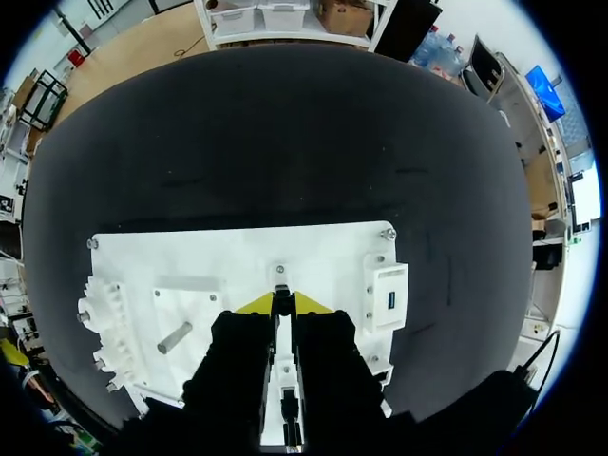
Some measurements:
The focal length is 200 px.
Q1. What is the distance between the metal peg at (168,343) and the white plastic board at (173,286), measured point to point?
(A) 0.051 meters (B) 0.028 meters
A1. (A) 0.051 meters

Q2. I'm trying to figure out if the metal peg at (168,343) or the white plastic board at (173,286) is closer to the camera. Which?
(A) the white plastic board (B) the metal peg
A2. (B) the metal peg

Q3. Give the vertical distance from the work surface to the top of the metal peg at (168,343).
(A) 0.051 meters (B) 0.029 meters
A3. (A) 0.051 meters

